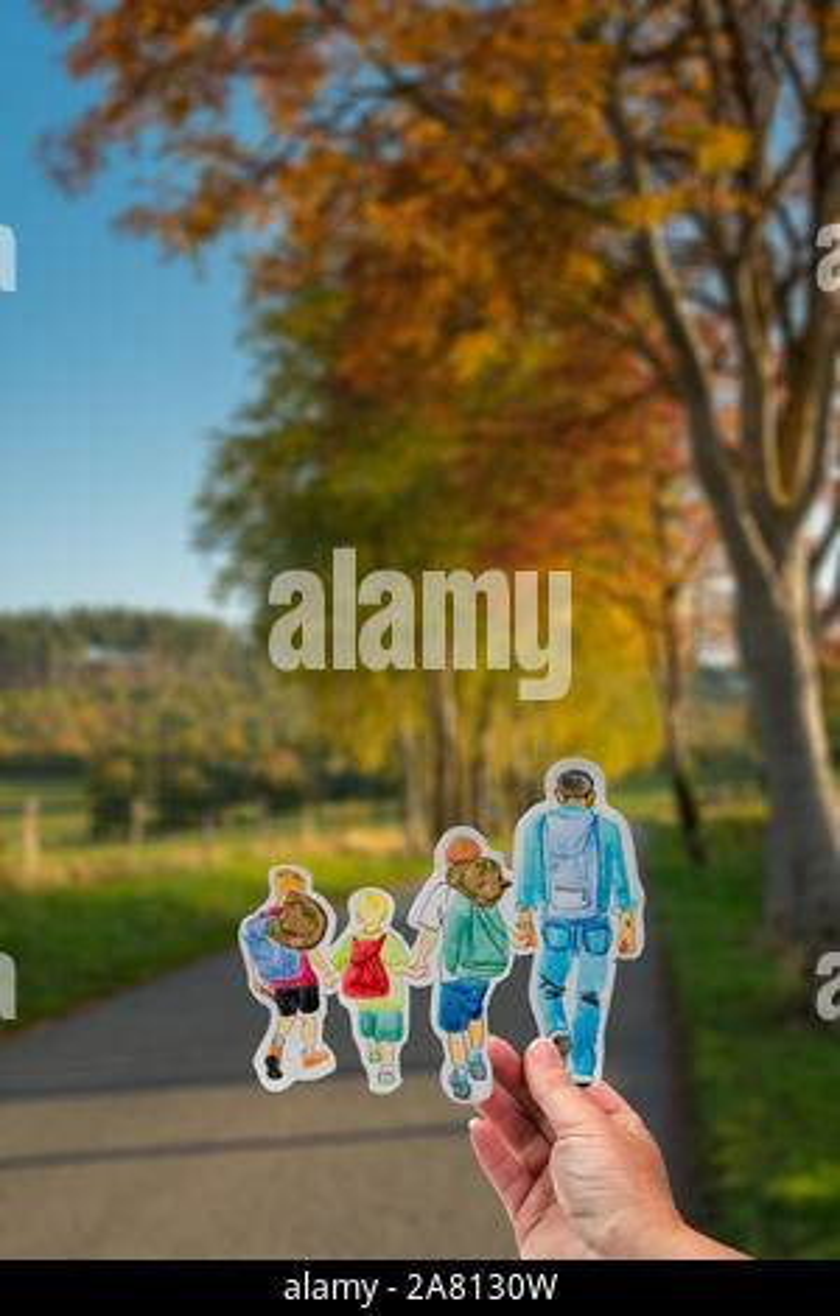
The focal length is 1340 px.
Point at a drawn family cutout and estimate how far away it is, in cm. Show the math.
Position in the image: (457, 947)
Edges: (270, 1017), (637, 877)
Apparent span = √((637 − 270)² + (1017 − 877)²) = 393 px
True span ≈ 17.1 cm
Distance from the camera = focal length × true span / apparent span = 1340 × 17.1 / 393 = 58.3 cm
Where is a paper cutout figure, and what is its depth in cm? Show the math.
Position in the image: (578, 908)
Edges: (575, 760), (583, 1085)
Apparent span = √((583 − 575)² + (1085 − 760)²) = 325 px
True span ≈ 13.9 cm
Distance from the camera = focal length × true span / apparent span = 1340 × 13.9 / 325 = 57.3 cm
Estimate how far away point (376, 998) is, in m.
0.598
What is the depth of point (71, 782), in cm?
68.8
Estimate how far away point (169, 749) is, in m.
0.697
